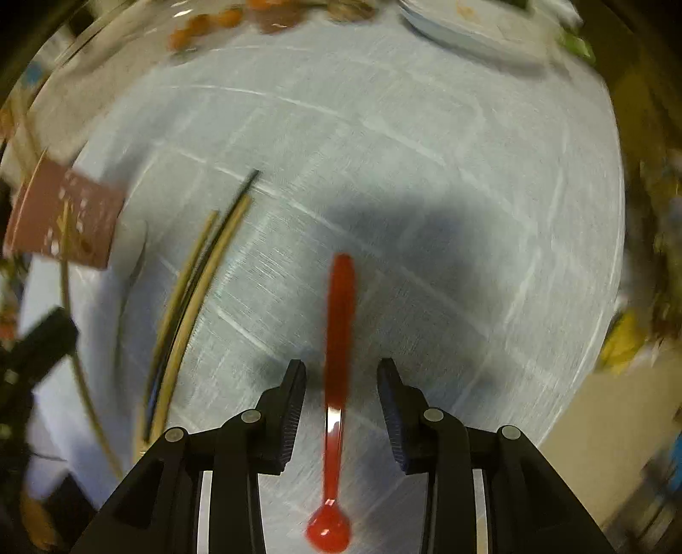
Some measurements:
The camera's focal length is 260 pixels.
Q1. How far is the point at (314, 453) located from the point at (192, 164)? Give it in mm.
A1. about 208 mm

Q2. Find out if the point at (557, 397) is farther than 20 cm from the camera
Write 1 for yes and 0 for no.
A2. 0

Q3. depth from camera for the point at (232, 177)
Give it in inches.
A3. about 5.7 in

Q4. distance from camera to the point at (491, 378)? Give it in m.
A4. about 0.118 m

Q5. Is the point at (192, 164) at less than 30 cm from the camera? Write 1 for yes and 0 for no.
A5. 1

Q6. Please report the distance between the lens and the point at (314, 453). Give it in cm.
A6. about 12.2 cm

